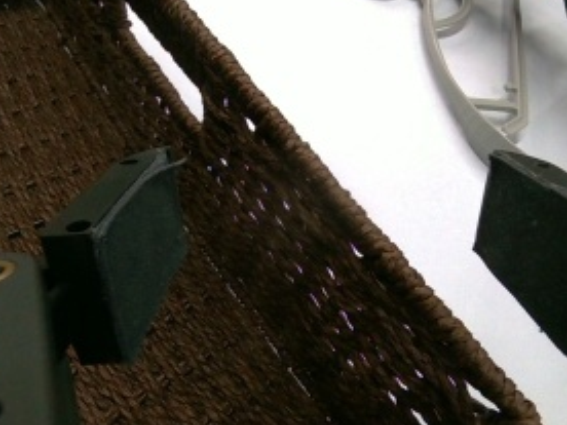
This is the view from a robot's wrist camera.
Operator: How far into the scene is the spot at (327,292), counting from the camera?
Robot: 15.6 centimetres
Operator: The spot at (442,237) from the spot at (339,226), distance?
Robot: 17.3 centimetres
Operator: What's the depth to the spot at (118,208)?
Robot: 8.4 centimetres
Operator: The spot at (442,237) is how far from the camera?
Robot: 28.4 centimetres
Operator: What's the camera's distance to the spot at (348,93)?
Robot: 34.0 centimetres
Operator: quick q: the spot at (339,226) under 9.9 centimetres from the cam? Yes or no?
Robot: no
